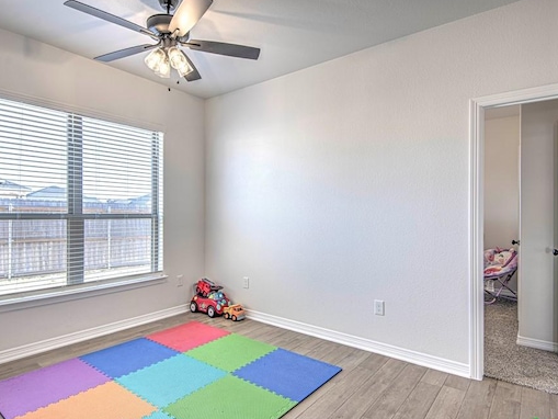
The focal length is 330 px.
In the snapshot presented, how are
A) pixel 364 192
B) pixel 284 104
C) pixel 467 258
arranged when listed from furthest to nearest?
pixel 284 104
pixel 364 192
pixel 467 258

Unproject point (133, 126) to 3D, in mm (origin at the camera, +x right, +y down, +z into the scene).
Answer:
(-1621, -918, 3664)

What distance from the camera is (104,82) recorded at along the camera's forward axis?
3.40 m

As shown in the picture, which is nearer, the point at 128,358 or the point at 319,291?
the point at 128,358

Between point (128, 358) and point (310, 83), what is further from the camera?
point (310, 83)

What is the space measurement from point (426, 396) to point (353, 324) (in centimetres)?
95

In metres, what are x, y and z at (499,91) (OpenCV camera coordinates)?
(1.63, -0.87, 2.50)

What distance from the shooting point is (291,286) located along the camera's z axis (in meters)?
3.63

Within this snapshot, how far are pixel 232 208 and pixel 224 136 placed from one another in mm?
941

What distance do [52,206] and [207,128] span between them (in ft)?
6.88

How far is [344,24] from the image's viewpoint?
8.79 ft

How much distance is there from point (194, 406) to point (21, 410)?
42.7 inches

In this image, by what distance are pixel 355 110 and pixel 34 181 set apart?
2999 millimetres

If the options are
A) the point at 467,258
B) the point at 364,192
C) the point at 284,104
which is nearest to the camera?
the point at 467,258

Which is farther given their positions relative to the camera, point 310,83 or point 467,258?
point 310,83

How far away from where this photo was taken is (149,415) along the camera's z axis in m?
2.02

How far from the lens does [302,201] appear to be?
140 inches

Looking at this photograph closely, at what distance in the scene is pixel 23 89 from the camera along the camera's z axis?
285cm

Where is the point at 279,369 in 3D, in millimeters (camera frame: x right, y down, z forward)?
(-1, 1282, 2639)

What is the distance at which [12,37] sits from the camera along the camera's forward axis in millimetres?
2791

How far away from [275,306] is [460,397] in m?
1.97

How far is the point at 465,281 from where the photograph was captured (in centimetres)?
260

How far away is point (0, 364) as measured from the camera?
8.72 feet
